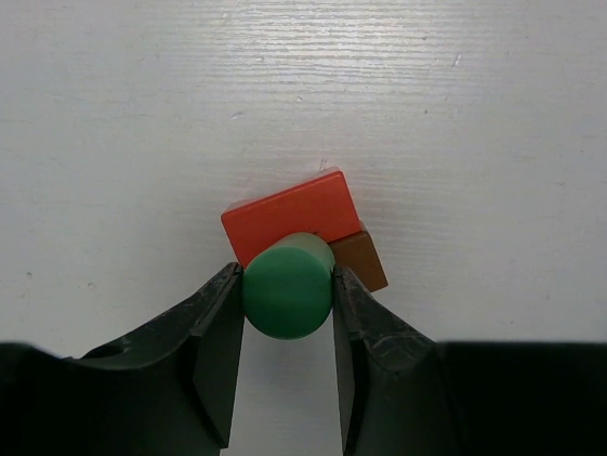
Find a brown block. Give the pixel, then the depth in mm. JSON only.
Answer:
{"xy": [364, 259], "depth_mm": 198}

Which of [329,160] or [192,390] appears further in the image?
[329,160]

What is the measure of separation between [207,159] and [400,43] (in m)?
0.112

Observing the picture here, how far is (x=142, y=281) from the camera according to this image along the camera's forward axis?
0.764 ft

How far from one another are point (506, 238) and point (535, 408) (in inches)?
8.50

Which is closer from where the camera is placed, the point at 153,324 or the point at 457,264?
the point at 153,324

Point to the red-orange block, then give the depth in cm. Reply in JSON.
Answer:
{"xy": [292, 212], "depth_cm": 19.4}

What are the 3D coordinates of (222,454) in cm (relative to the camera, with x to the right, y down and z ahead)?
(-4.9, 13.8, 25.7)

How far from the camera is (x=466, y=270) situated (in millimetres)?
230

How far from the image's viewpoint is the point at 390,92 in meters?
0.210

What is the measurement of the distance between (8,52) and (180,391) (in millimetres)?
215

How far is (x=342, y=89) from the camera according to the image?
0.688ft

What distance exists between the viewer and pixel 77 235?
227mm

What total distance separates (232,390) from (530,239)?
0.180 meters

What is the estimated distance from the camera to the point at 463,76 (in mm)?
208

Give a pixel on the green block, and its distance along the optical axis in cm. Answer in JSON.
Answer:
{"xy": [288, 289], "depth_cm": 13.9}

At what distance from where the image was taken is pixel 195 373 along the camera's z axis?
3.19 inches

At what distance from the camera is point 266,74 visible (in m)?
0.208

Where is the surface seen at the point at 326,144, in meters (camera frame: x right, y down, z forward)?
(0.012, -0.042, 0.216)

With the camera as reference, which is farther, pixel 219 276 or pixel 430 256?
pixel 430 256

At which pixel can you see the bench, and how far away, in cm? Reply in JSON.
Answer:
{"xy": [130, 72], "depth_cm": 20.8}
